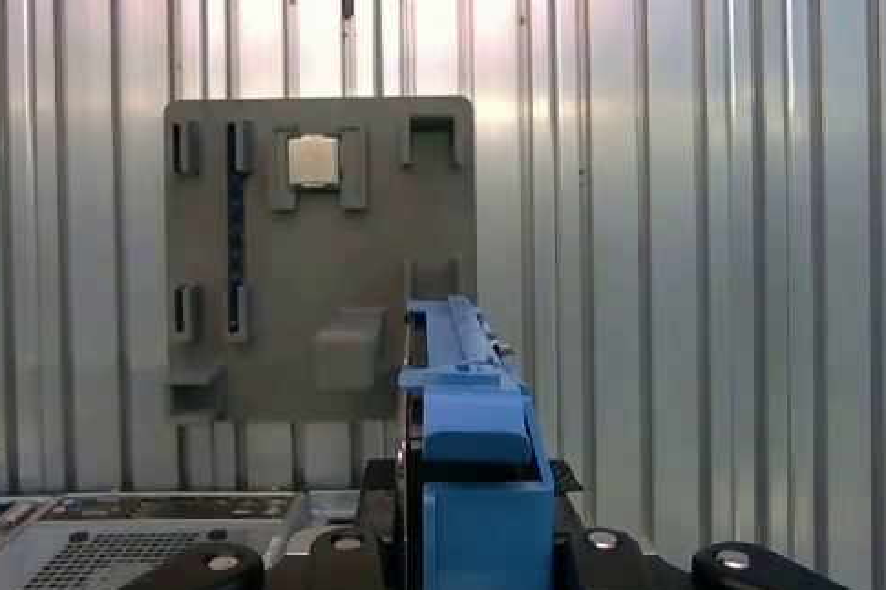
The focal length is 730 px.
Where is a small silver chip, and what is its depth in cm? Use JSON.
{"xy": [315, 168], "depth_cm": 47.4}
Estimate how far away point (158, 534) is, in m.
0.424
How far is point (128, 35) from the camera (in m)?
0.497
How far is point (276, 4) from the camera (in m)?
0.495
